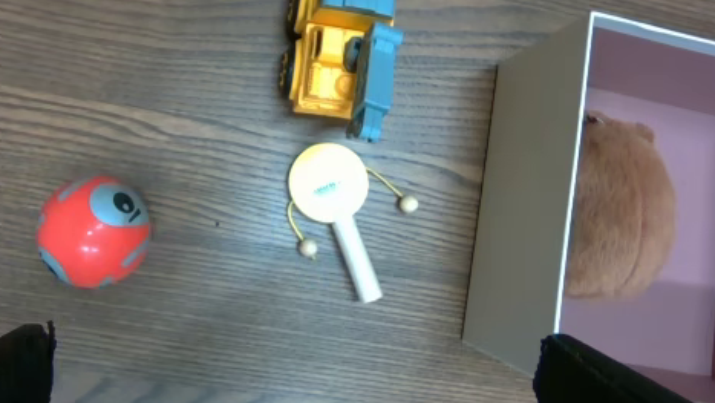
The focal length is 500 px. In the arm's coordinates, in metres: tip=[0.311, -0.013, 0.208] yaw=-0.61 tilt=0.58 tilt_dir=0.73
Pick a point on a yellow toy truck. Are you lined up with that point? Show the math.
Yellow toy truck: pixel (342, 55)
Going straight down, the gripper lands at: (244, 265)
Error right in the picture ≈ 0.048 m
Error up in the picture ≈ 0.118 m
Picture right, in the arm's axes = (cos(yaw), sin(yaw)) = (cos(-0.61), sin(-0.61)) = (0.820, -0.573)
Picture up, in the arm's axes = (-sin(yaw), cos(yaw)) = (0.573, 0.820)
Move = error right × picture right + error up × picture up = 0.048 × (0.820, -0.573) + 0.118 × (0.573, 0.820) = (0.107, 0.069) m
Target = tip + move = (0.311, -0.013) + (0.107, 0.069) = (0.418, 0.056) m
Length of the move = √(0.107² + 0.069²) = 0.127 m
Lined up (within 0.02 m)? 0.127 ≥ 0.02, so no
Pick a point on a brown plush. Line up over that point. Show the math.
Brown plush: pixel (623, 221)
Going straight down, the gripper lands at: (244, 265)
Error right in the picture ≈ 0.193 m
Error up in the picture ≈ 0.029 m
Picture right, in the arm's axes = (cos(yaw), sin(yaw)) = (cos(-0.61), sin(-0.61)) = (0.820, -0.573)
Picture up, in the arm's axes = (-sin(yaw), cos(yaw)) = (0.573, 0.820)
Move = error right × picture right + error up × picture up = 0.193 × (0.820, -0.573) + 0.029 × (0.573, 0.820) = (0.175, -0.087) m
Target = tip + move = (0.311, -0.013) + (0.175, -0.087) = (0.486, -0.100) m
Length of the move = √(0.175² + (-0.087)²) = 0.195 m
Lined up before moving (within 0.02 m)? 0.195 ≥ 0.02, so no
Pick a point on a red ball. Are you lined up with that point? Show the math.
Red ball: pixel (92, 227)
Going straight down, the gripper lands at: (244, 265)
Error right in the picture ≈ -0.078 m
Error up in the picture ≈ 0.023 m
Picture right, in the arm's axes = (cos(yaw), sin(yaw)) = (cos(-0.61), sin(-0.61)) = (0.820, -0.573)
Picture up, in the arm's axes = (-sin(yaw), cos(yaw)) = (0.573, 0.820)
Move = error right × picture right + error up × picture up = -0.078 × (0.820, -0.573) + 0.023 × (0.573, 0.820) = (-0.051, 0.064) m
Target = tip + move = (0.311, -0.013) + (-0.051, 0.064) = (0.260, 0.051) m
Length of the move = √((-0.051)² + 0.064²) = 0.082 m
Lined up (within 0.02 m)? 0.082 ≥ 0.02, so no
